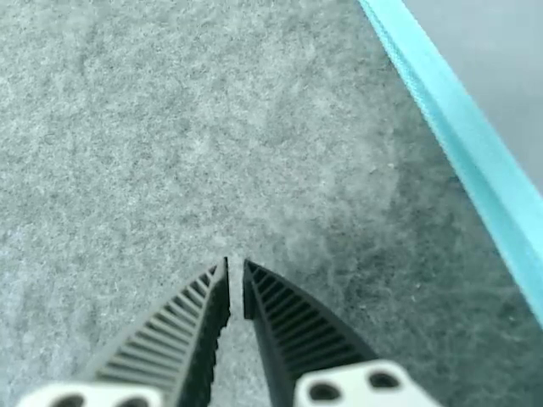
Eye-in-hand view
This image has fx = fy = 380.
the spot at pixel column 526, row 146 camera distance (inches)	5.7
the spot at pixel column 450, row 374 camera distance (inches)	5.2
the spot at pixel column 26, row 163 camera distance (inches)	8.3
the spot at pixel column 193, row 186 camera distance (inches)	7.0
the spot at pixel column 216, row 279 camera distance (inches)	4.6
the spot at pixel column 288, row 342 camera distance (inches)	3.6
